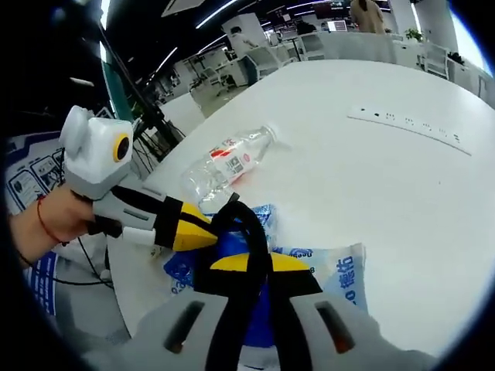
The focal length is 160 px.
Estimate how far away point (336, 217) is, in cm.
15.7
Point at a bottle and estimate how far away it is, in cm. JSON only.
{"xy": [209, 178], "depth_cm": 22.3}
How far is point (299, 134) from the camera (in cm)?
27.2
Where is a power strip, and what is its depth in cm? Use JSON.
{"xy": [360, 112], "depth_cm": 25.3}
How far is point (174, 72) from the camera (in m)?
3.832
